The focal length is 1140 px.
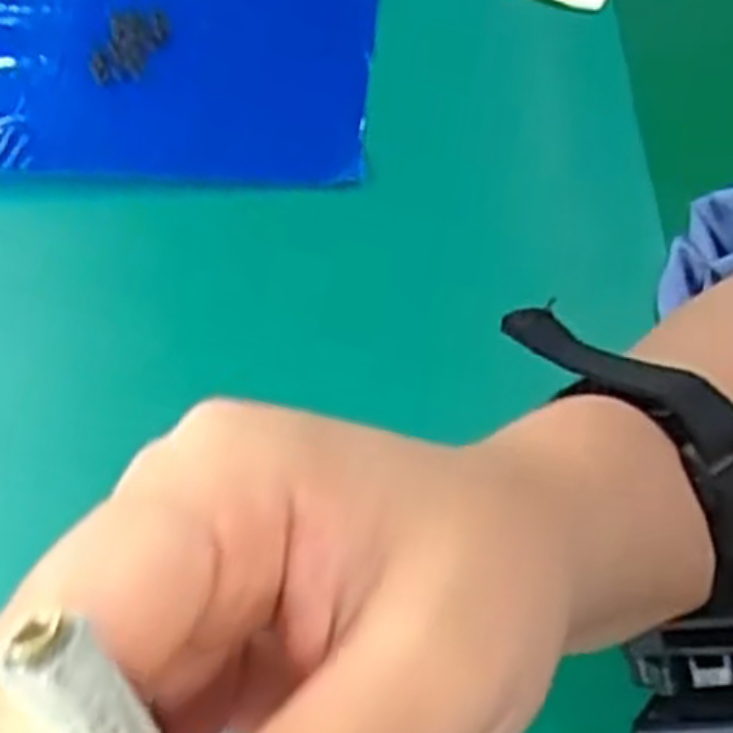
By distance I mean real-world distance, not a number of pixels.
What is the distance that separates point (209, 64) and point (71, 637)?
1.202 feet

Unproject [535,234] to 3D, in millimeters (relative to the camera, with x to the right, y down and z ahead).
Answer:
(62, -49, 415)

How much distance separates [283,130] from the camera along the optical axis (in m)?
0.44

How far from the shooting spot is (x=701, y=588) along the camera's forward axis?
0.24 m

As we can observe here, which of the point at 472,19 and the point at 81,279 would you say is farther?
the point at 472,19

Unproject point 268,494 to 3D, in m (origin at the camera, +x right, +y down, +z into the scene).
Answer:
(-0.013, 0.017, 0.158)

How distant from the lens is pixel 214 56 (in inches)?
18.10

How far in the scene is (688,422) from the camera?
9.52 inches

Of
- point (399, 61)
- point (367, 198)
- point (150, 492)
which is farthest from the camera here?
point (399, 61)

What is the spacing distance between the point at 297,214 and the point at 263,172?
0.02 m

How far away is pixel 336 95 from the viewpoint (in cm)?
44.6

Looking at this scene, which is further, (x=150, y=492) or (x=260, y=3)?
(x=260, y=3)

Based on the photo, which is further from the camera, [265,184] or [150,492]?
[265,184]

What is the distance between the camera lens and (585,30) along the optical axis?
0.45 m

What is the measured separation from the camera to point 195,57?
0.46 metres

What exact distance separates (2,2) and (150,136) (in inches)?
4.39

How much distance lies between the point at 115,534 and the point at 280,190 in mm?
275

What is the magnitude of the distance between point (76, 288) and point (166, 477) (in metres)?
0.27

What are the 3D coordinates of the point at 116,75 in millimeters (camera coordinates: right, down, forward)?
(-97, -114, 449)

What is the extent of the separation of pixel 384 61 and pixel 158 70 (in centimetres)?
9.0

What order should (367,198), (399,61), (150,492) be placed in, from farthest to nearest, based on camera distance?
(399,61), (367,198), (150,492)

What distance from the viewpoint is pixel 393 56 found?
45.1 centimetres

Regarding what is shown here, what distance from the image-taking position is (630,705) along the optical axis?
26.6 cm
